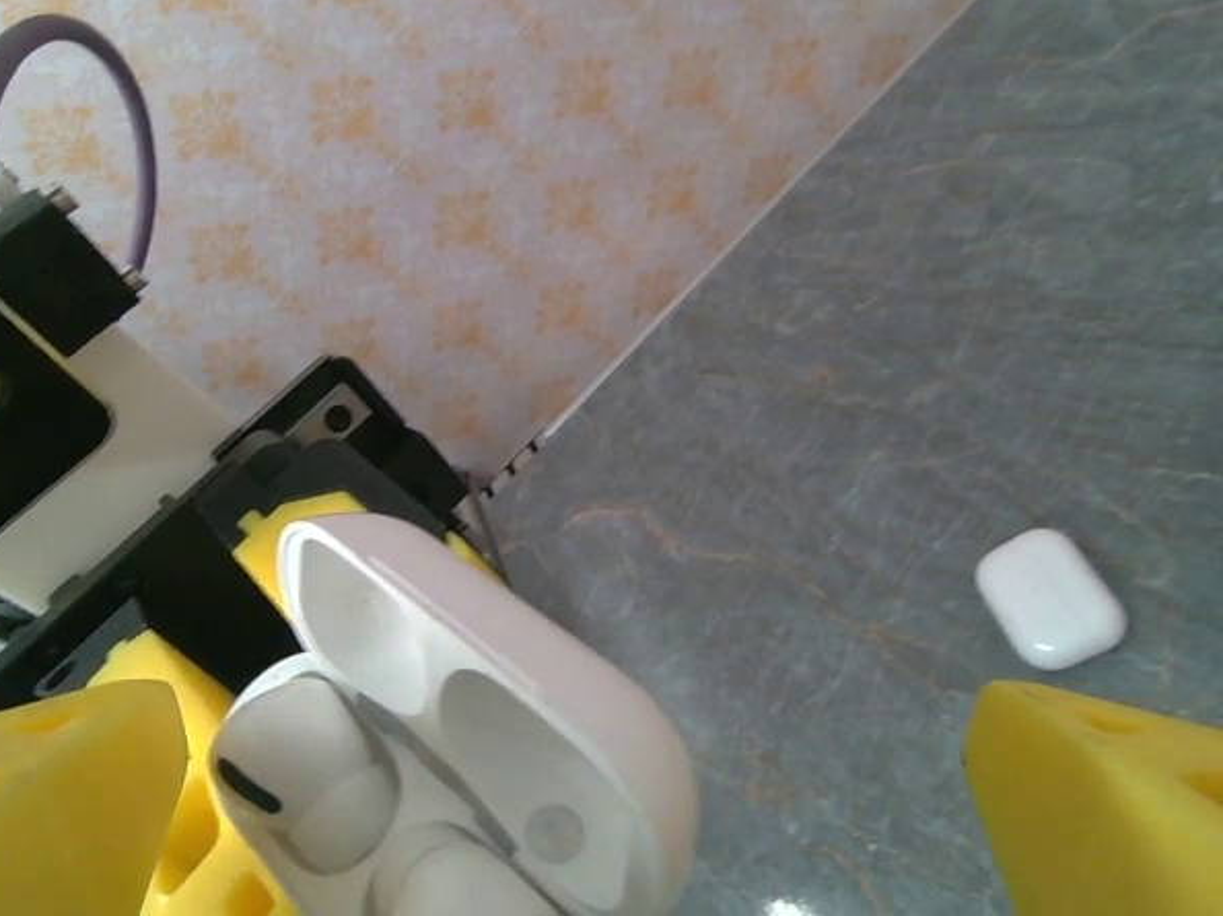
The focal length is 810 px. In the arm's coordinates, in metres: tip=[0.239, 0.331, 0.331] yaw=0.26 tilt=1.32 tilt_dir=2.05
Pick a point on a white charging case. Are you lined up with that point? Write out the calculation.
White charging case: pixel (511, 729)
Spot straight below the gripper: (575, 717)
Offset right in the picture ~ 0.005 m, ignoring height (the point only appears left of the landing spot because of the viewpoint)
Offset up in the picture ~ -0.008 m
Picture right, in the arm's axes = (cos(yaw), sin(yaw)) = (cos(0.26), sin(0.26)) = (0.966, 0.257)
Picture up, in the arm's axes = (-sin(yaw), cos(yaw)) = (-0.257, 0.966)
Move = offset right * picture right + offset up * picture up = 0.005 * (0.966, 0.257) + (-0.008) * (-0.257, 0.966) = (0.007, -0.006) m
Target = tip + move = (0.239, 0.331) + (0.007, -0.006) = (0.246, 0.325) m
Length of the move = sqrt(0.007**2 + (-0.006)**2) = 0.009 m
Lined up (within 0.02 m)? 0.009 < 0.02, so yes
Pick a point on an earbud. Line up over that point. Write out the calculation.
Earbud: pixel (297, 762)
Spot straight below the gripper: (575, 717)
Offset right in the picture ~ -0.021 m
Offset up in the picture ~ -0.007 m
Picture right, in the arm's axes = (cos(yaw), sin(yaw)) = (cos(0.26), sin(0.26)) = (0.966, 0.257)
Picture up, in the arm's axes = (-sin(yaw), cos(yaw)) = (-0.257, 0.966)
Move = offset right * picture right + offset up * picture up = -0.021 * (0.966, 0.257) + (-0.007) * (-0.257, 0.966) = (-0.018, -0.012) m
Target = tip + move = (0.239, 0.331) + (-0.018, -0.012) = (0.221, 0.319) m
Length of the move = sqrt((-0.018)**2 + (-0.012)**2) = 0.022 m
Lined up to begin with (within 0.02 m)? 0.022 >= 0.02, so no
